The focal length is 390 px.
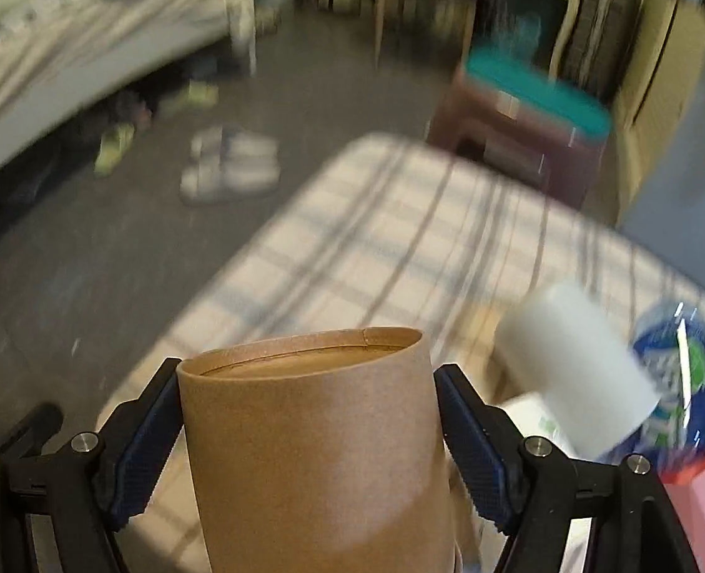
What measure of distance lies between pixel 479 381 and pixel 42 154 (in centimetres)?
166.7

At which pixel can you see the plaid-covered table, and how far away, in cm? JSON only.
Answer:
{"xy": [376, 232], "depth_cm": 30.4}

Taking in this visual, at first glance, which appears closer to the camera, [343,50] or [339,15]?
[343,50]

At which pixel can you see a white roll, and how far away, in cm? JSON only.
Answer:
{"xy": [576, 363], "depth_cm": 18.0}

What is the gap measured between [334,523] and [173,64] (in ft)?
6.347

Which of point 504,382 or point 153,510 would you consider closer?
point 153,510

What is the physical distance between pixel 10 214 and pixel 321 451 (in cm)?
151.5

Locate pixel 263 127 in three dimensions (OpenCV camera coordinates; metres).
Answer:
(-0.310, -0.565, 1.260)

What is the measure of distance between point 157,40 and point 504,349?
1420 millimetres

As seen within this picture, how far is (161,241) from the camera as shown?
0.933 m

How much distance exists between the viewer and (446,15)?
2.002 m

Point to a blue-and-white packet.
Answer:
(675, 375)

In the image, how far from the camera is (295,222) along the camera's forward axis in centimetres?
30.3

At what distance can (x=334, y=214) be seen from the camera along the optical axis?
31.1 centimetres

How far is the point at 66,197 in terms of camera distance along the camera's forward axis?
3.302ft

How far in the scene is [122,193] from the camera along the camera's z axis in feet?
3.374

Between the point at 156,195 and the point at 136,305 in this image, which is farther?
the point at 156,195

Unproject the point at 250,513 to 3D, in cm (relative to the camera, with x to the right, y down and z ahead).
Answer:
(-2.2, 5.3, 7.6)

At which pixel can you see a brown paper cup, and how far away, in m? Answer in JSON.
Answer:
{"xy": [323, 475], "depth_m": 0.076}

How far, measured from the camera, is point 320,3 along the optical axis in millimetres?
2203

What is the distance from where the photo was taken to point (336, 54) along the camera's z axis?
1.689 metres
